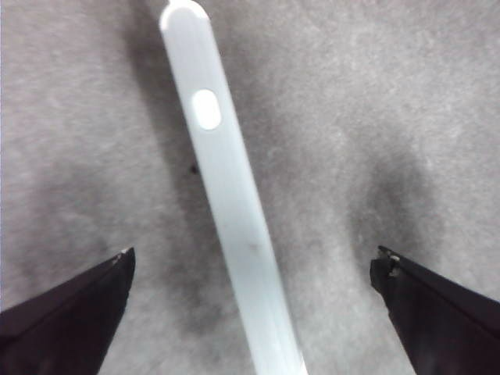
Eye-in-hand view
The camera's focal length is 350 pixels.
Question: The brush at x=226, y=196, left or right of the fingertips, and how much?
Answer: left by 1.4 cm

Question: Self-check: in my camera frame, up or down to aim at the brush at x=226, y=196?
Answer: up

Question: How far forward along the approach axis does the brush at x=226, y=196 sit relative to the gripper's fingertips?
Answer: about 3.5 cm

